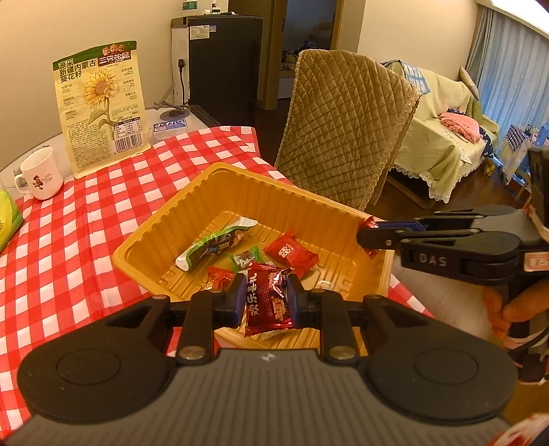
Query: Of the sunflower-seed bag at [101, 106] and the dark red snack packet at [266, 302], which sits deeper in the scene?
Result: The sunflower-seed bag
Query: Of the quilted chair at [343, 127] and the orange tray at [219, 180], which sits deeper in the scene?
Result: The quilted chair
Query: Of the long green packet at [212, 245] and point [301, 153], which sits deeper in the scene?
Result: Point [301, 153]
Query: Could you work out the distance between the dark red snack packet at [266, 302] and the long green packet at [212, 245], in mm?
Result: 188 mm
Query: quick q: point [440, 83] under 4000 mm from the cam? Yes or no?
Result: Yes
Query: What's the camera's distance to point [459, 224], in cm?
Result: 17.6 cm
